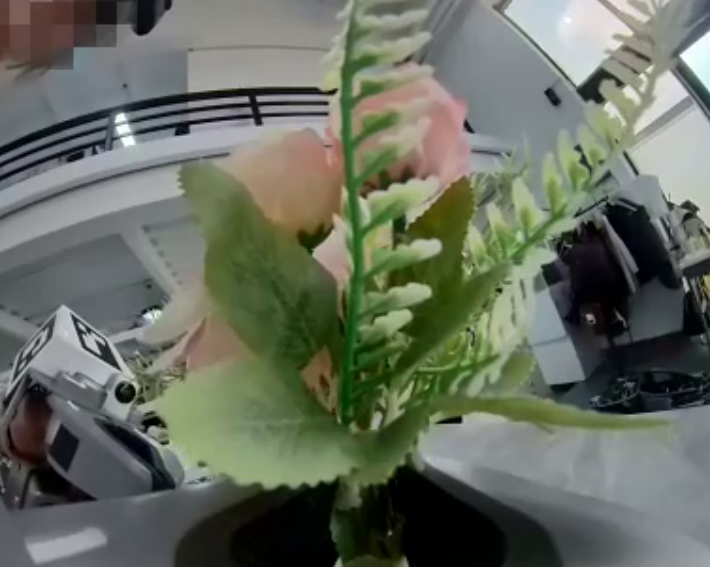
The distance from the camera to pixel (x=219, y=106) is 235.2 cm.
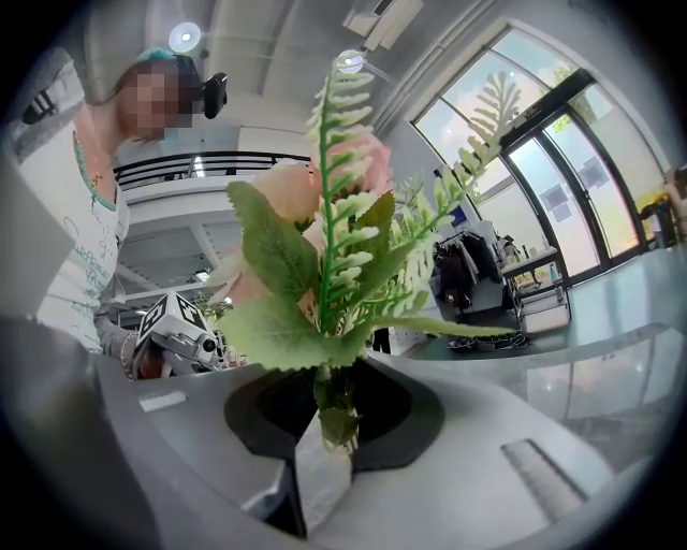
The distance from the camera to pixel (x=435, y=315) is 253.2 cm.
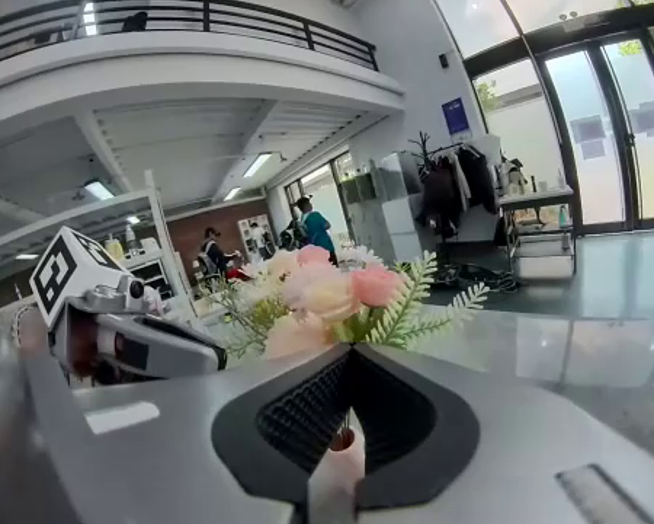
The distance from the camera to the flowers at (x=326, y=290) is 16.3 cm.
